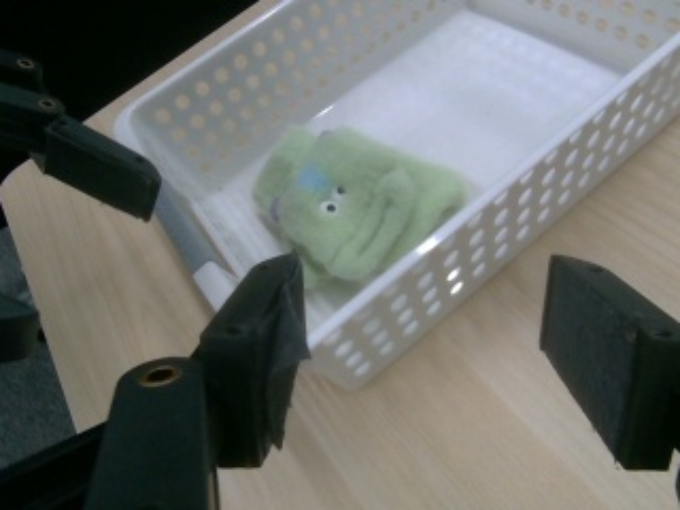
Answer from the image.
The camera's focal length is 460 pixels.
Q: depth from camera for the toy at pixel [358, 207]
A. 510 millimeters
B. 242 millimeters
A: B. 242 millimeters
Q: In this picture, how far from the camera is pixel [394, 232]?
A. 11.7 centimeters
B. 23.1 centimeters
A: B. 23.1 centimeters
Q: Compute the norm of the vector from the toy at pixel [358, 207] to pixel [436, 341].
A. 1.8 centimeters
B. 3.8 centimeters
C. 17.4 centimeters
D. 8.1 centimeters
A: D. 8.1 centimeters
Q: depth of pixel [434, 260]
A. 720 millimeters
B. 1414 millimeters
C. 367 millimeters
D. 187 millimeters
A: D. 187 millimeters
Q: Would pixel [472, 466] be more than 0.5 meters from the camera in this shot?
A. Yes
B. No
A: B. No
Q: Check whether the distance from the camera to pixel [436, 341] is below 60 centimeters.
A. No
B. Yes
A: B. Yes
